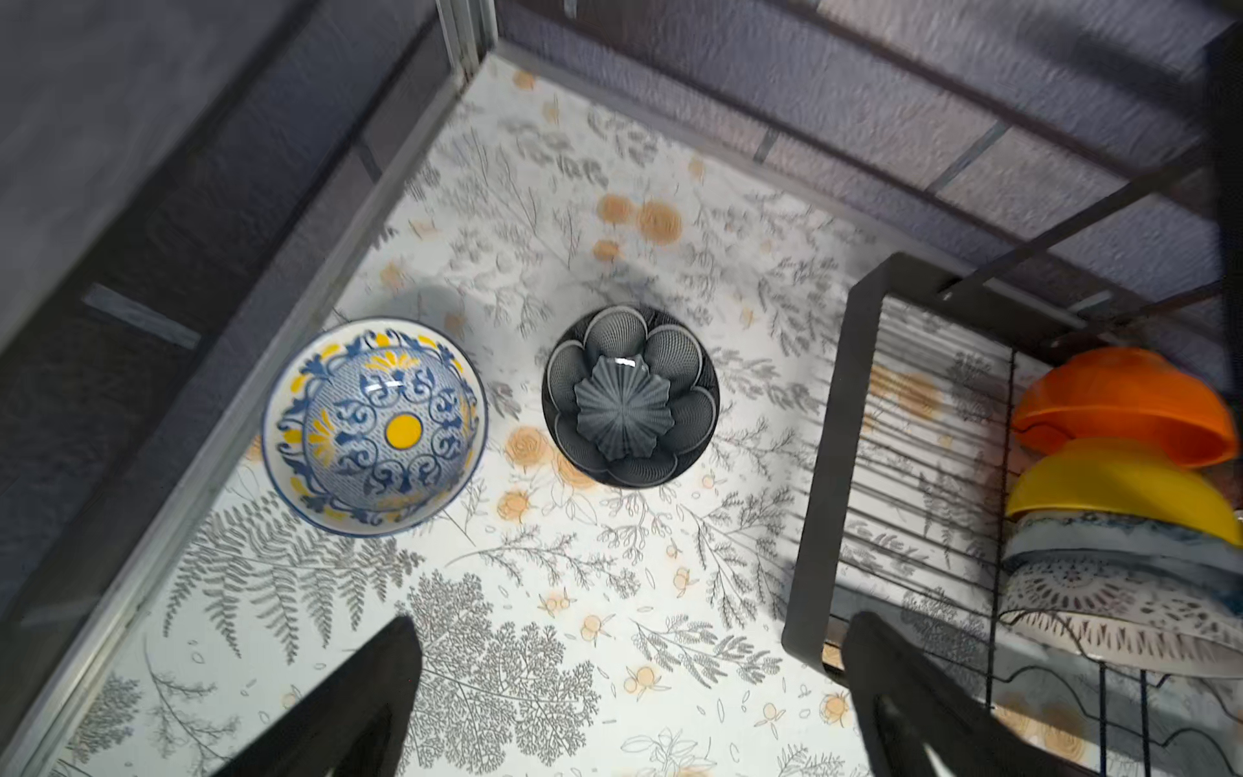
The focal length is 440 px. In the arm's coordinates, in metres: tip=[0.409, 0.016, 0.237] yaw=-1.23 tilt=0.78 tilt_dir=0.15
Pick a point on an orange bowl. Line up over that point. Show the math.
Orange bowl: at (1115, 392)
Spot straight below the gripper: (571, 560)
Offset right in the picture ≈ 0.356 m
Offset up in the picture ≈ 0.099 m
Picture right, in the arm's axes = (cos(yaw), sin(yaw)) = (cos(-1.23), sin(-1.23)) = (0.334, -0.942)
Picture up, in the arm's axes = (-sin(yaw), cos(yaw)) = (0.942, 0.334)
Move = offset right × picture right + offset up × picture up = 0.356 × (0.334, -0.942) + 0.099 × (0.942, 0.334) = (0.212, -0.302) m
New position = tip + move = (0.409, 0.016) + (0.212, -0.302) = (0.621, -0.286) m
Distance to move = √(0.212² + (-0.302)²) = 0.369 m
Lined up before moving (within 0.02 m)? 0.369 ≥ 0.02, so no
